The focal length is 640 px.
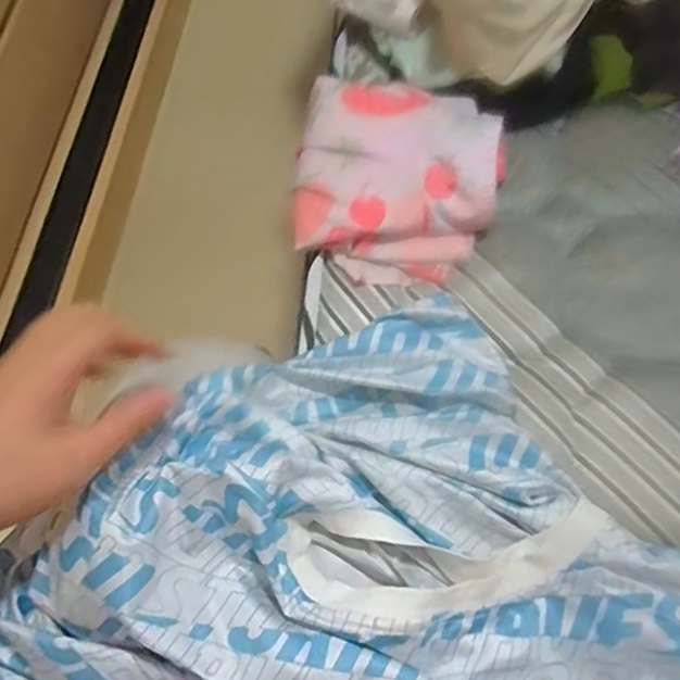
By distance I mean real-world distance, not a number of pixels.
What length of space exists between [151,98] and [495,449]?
1032 millimetres

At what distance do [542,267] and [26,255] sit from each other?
2.588ft

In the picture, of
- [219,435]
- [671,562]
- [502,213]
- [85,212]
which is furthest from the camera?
[85,212]

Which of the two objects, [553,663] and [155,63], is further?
[155,63]

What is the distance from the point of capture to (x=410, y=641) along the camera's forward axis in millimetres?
359

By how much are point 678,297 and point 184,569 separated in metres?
0.393

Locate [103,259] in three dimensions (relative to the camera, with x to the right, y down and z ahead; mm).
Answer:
(-397, -136, 1072)

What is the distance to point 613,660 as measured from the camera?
0.362 metres

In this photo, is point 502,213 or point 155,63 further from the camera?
point 155,63

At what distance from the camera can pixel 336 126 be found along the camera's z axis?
1.666 ft

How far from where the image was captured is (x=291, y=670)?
0.357 m

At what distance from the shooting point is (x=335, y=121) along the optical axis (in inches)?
20.06

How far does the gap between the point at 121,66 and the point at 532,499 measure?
106.3cm

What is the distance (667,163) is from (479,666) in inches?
16.00

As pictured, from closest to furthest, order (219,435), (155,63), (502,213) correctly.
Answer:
(219,435) < (502,213) < (155,63)

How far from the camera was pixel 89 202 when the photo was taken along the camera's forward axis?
1.020 m

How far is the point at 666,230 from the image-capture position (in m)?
0.495

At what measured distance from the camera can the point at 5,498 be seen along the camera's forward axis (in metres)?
0.332

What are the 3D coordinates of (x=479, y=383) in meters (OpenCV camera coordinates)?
(0.090, 0.028, 0.411)

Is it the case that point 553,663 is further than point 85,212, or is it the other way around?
point 85,212

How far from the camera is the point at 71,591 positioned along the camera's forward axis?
367mm

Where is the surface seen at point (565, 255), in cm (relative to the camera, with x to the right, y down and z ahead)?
(17.3, -6.5, 49.0)

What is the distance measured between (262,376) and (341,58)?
1.104 ft
